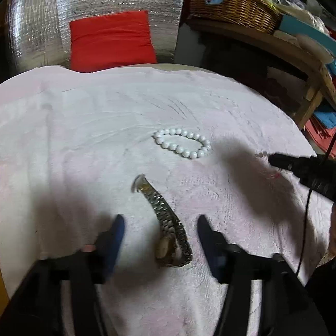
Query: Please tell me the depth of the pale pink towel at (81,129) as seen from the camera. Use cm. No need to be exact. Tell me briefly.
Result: In this image, the depth of the pale pink towel at (81,129) is roughly 22 cm.
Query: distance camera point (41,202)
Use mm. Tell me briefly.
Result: Relative to the camera, point (41,202) sits at a depth of 142 mm.
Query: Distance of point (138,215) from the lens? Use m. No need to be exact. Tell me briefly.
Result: In this image, the depth of point (138,215) is roughly 0.15 m.
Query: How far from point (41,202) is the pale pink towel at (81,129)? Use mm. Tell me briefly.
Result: The distance separating the pale pink towel at (81,129) and point (41,202) is roughly 132 mm.
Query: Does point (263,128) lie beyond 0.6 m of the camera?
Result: no
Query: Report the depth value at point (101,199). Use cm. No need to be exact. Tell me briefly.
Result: The camera sees point (101,199) at a depth of 16 cm.
